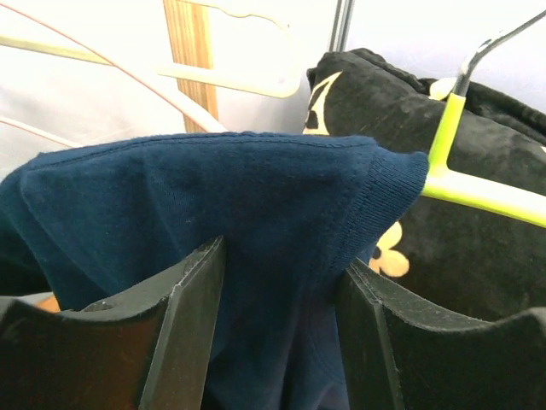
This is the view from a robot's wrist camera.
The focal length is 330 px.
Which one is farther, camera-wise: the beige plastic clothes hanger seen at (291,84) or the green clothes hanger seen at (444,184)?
The beige plastic clothes hanger
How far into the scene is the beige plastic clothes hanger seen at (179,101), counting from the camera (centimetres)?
Around 19.7 cm
